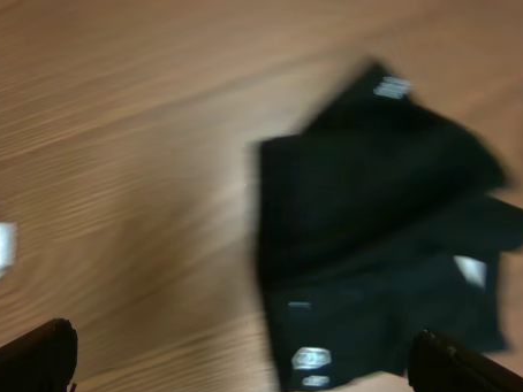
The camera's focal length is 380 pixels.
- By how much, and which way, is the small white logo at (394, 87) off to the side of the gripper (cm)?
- right: 13.8 cm
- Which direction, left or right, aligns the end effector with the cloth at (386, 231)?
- right
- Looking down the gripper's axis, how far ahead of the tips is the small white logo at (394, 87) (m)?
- ~0.287 m
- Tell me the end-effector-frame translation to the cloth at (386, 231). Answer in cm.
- right: 11.6 cm; down: 8.0 cm; forward: 19.6 cm
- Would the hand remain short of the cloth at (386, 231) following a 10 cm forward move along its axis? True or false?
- true
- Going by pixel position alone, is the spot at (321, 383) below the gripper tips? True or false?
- true
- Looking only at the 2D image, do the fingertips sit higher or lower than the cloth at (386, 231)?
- lower
